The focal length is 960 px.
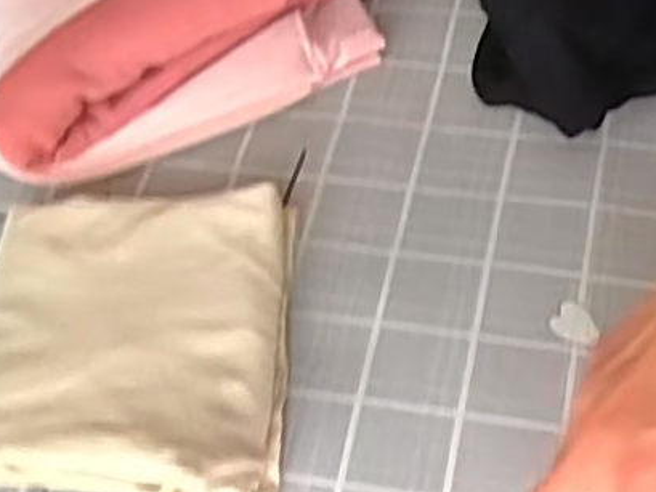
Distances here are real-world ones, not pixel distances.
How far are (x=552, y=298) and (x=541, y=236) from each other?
0.042 m

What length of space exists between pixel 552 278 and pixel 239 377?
7.46 inches

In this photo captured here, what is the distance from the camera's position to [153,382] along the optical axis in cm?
53.1

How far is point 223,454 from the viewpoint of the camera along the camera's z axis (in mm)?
495

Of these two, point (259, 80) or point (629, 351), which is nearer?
point (629, 351)

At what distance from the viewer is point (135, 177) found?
64.1 cm

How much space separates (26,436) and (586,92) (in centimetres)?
37.4

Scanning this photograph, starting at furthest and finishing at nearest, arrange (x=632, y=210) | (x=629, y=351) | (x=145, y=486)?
(x=632, y=210)
(x=145, y=486)
(x=629, y=351)

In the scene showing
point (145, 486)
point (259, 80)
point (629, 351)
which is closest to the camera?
point (629, 351)

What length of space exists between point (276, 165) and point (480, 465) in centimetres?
23.6

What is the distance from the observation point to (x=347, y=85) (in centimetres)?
64.5

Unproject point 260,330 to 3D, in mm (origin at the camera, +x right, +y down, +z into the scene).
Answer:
(-36, 47, 544)

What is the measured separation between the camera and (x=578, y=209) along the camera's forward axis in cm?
57.6

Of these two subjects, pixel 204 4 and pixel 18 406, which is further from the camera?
pixel 204 4

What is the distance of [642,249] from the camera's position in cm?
55.8

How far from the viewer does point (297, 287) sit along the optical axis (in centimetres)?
58.0

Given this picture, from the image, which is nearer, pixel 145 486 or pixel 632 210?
pixel 145 486

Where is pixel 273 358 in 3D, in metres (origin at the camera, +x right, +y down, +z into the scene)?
(-0.029, 0.062, 0.538)

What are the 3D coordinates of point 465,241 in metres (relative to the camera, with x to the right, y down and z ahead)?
(0.084, -0.003, 0.579)

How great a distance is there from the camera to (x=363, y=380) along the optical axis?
545 mm

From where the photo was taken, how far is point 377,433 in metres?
0.532

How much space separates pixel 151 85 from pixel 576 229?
28.2 cm

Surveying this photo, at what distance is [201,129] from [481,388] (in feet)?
0.817
